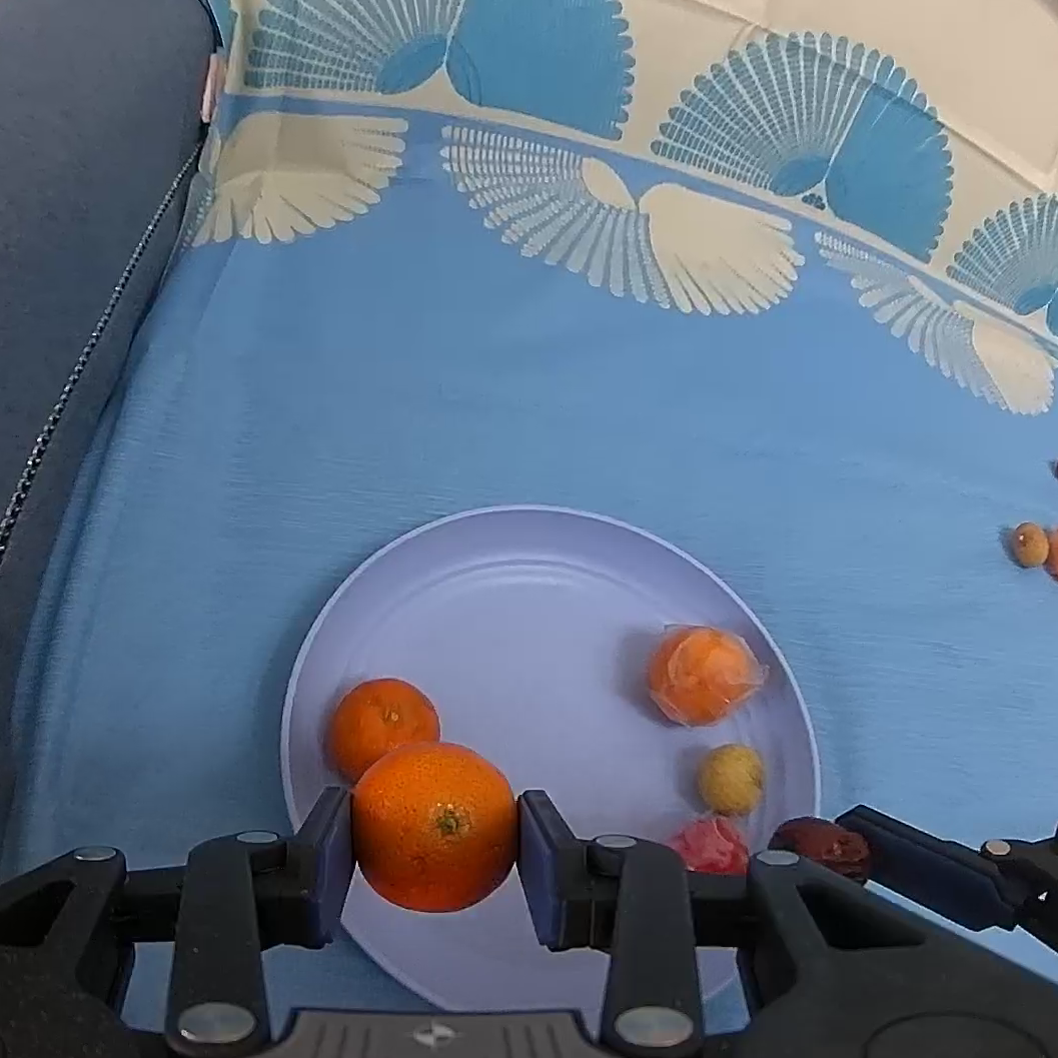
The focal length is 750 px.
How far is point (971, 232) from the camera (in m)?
0.462
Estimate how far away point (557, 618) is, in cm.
29.4
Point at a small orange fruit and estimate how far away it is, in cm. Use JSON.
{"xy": [435, 809], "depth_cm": 13.1}
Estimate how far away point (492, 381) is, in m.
0.365
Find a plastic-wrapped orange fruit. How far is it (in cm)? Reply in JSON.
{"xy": [702, 669], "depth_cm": 26.2}
